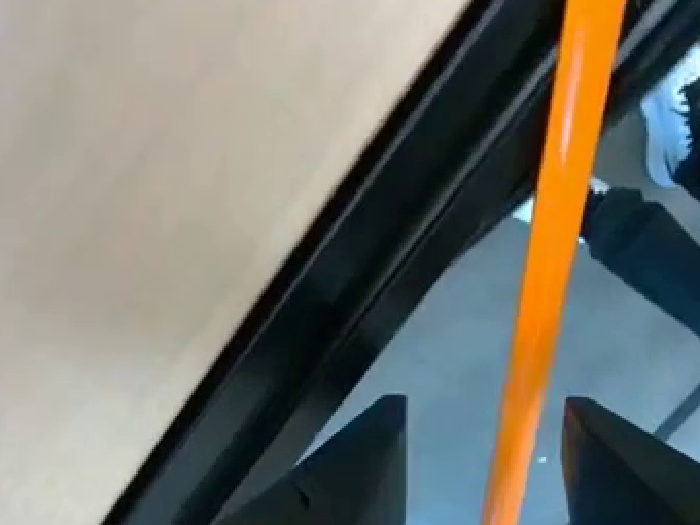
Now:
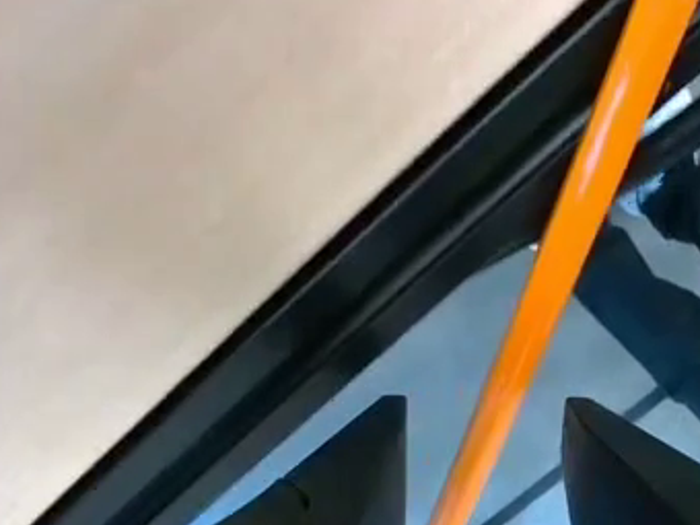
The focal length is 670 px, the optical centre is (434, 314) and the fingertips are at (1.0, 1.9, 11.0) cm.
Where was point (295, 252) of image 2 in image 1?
[263, 265]
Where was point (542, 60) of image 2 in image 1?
out of view
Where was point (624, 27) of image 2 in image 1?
out of view
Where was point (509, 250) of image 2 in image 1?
[495, 218]
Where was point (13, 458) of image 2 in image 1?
[40, 494]
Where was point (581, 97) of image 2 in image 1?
[543, 29]
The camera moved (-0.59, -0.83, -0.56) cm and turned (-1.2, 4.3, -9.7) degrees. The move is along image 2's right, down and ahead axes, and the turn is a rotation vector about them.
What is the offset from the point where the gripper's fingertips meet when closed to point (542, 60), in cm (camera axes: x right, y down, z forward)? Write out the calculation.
Same point in image 1: out of view, so can't triangulate
Estimated depth ≈ 9.2 cm
Right of the camera = (x - centre x) × depth / focal length = (542 - 434) × 9.2 / 670 = 1.5 cm
Down from the camera = (y - centre y) × depth / focal length = (60 - 314) × 9.2 / 670 = -3.5 cm
From the fingertips = (right, down, depth) - fingertips = (1.5, -3.5, 9.2) - (1.0, 1.9, 11.0) = (0.5, -5.4, -1.8) cm
Would the fingertips close on that exact spot? no
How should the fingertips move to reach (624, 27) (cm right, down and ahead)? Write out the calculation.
Same point in image 1: out of view, so can't triangulate
Estimated depth ≈ 9.1 cm
Right of the camera = (x - centre x) × depth / focal length = (624 - 434) × 9.1 / 670 = 2.6 cm
Down from the camera = (y - centre y) × depth / focal length = (27 - 314) × 9.1 / 670 = -3.9 cm
From the fingertips = (right, down, depth) - fingertips = (2.6, -3.9, 9.1) - (1.0, 1.9, 11.0) = (1.6, -5.8, -1.9) cm
Would the fingertips close on that exact spot? no
